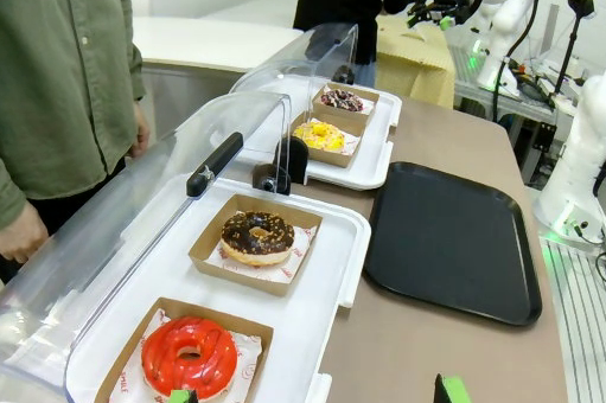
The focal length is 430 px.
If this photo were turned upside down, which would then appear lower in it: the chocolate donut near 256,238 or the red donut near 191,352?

The chocolate donut

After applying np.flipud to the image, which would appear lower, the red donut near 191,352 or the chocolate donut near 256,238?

The chocolate donut

